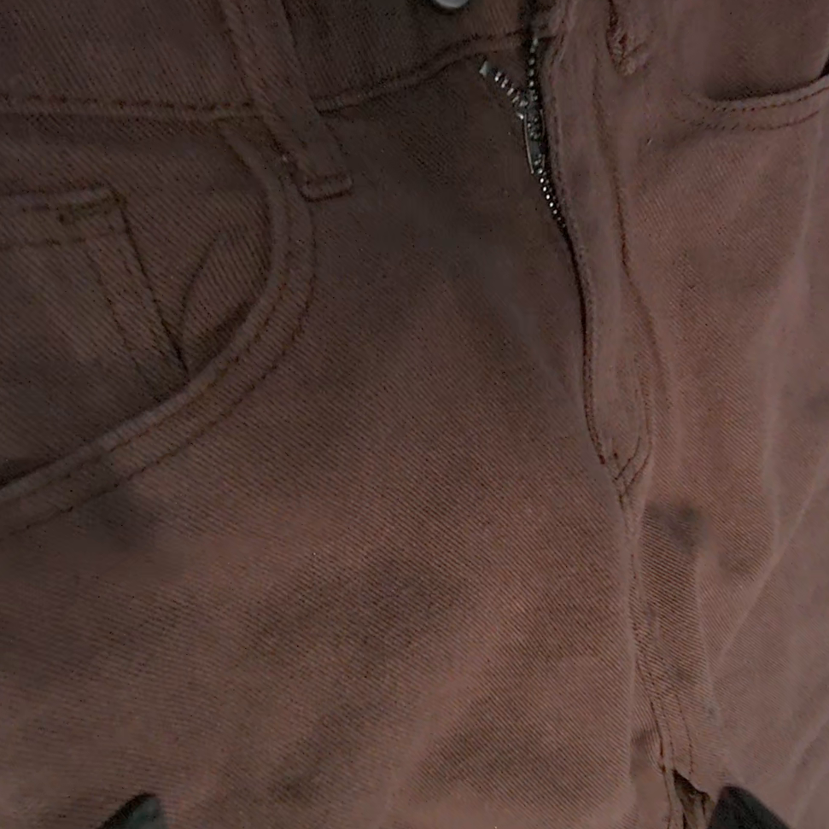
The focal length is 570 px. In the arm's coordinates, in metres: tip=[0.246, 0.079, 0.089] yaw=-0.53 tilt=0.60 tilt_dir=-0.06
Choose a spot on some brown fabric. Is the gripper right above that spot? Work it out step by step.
Brown fabric: at (350, 509)
Spot straight below the gripper: (298, 641)
Offset right in the image ~ 0.014 m
Offset up in the image ~ 0.031 m
Image right, in the arm's axes = (cos(yaw), sin(yaw)) = (cos(-0.53), sin(-0.53)) = (0.863, -0.506)
Image up, in the arm's axes = (-sin(yaw), cos(yaw)) = (0.506, 0.863)
Move = offset right * image right + offset up * image up = 0.014 * (0.863, -0.506) + 0.031 * (0.506, 0.863) = (0.028, 0.020) m
New position = tip + move = (0.246, 0.079) + (0.028, 0.020) = (0.274, 0.099) m
Length of the move = sqrt(0.028**2 + 0.020**2) = 0.034 m
Lined up (within 0.02 m)? 0.034 >= 0.02, so no
